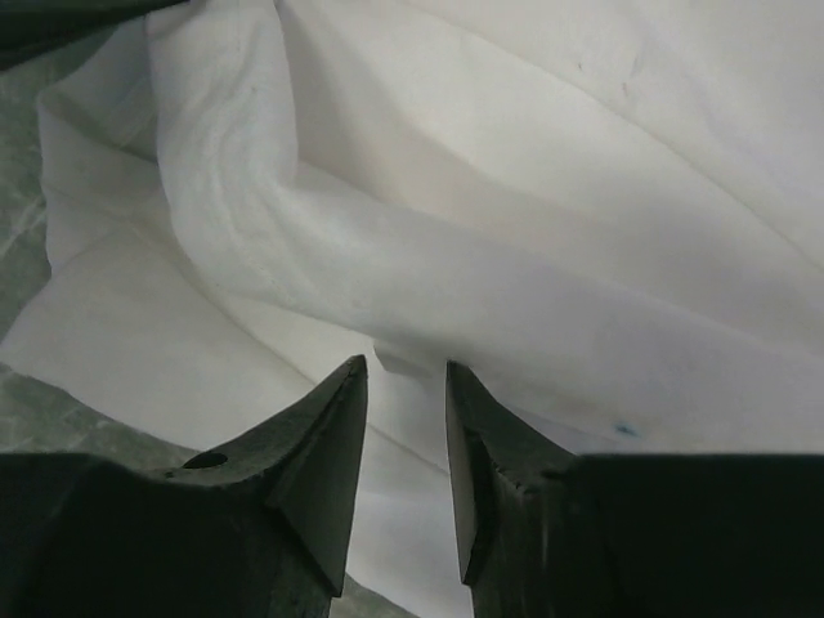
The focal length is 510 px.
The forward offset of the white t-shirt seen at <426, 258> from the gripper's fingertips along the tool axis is 1.6 centimeters.
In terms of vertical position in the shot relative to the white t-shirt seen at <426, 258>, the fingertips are further down.
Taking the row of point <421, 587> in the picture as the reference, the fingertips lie above it.
